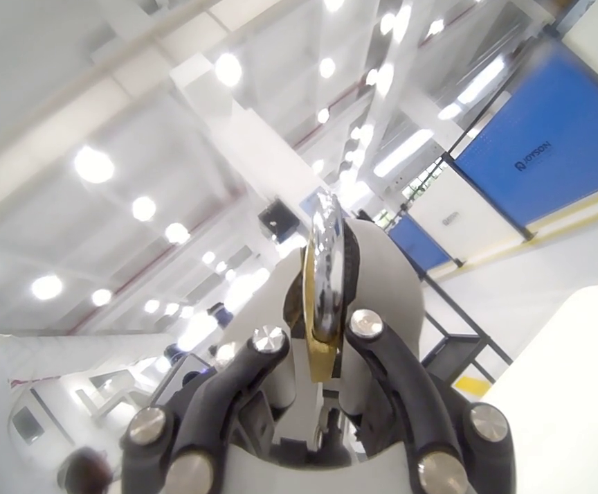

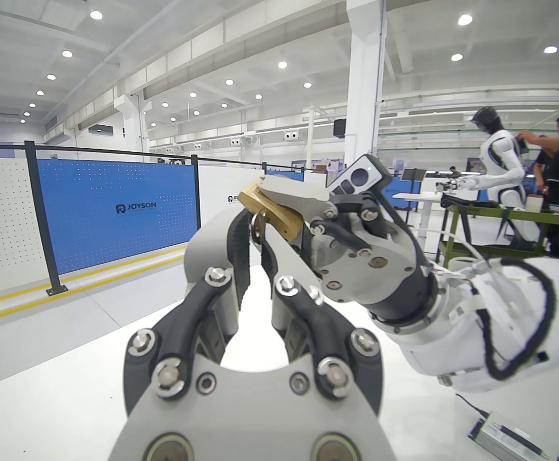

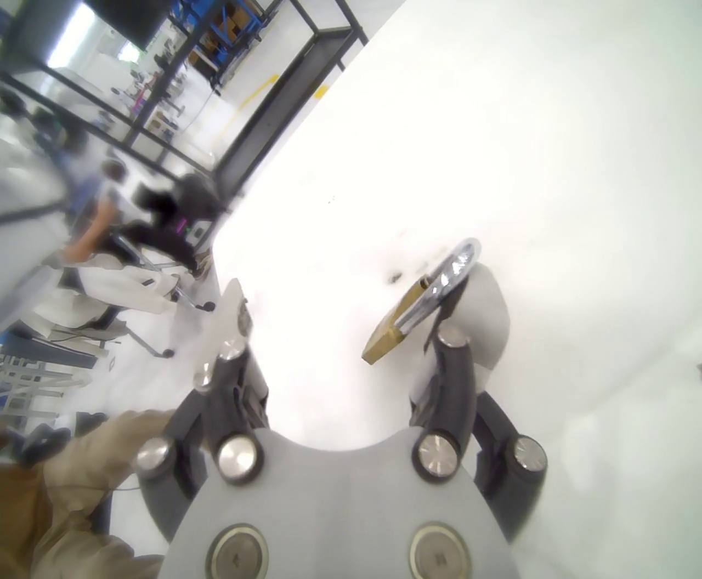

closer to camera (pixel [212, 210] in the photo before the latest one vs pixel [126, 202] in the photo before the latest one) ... Pixel [126, 202] in the photo before the latest one.
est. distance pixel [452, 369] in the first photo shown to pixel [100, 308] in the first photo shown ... 575 centimetres.
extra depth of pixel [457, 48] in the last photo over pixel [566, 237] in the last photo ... 9 centimetres.
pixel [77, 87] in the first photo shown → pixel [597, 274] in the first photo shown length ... 404 centimetres.
